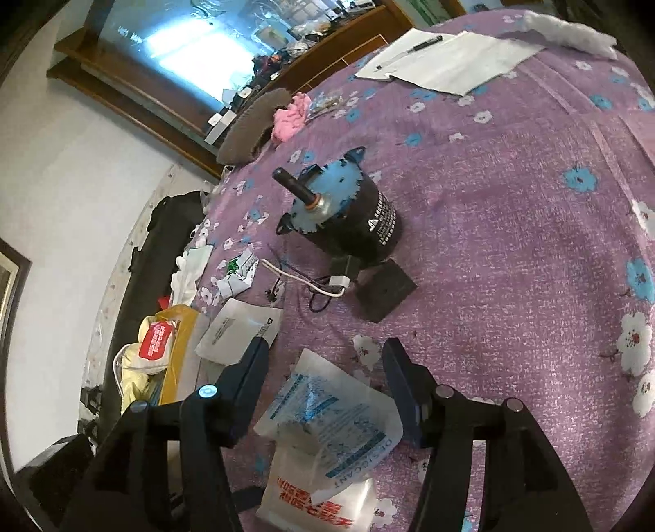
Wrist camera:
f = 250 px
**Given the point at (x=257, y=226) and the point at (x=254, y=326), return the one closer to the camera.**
point at (x=254, y=326)

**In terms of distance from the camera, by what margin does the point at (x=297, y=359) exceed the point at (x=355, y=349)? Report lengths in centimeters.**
2.5

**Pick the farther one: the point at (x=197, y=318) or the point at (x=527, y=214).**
point at (x=197, y=318)

